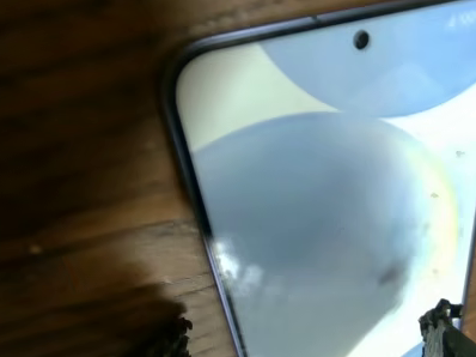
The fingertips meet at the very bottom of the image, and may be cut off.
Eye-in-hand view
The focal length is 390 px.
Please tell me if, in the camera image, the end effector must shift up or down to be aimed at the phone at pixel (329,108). up
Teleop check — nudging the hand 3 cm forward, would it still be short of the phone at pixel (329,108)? no
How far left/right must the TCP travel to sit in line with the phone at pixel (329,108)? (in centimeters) 1 cm to the right
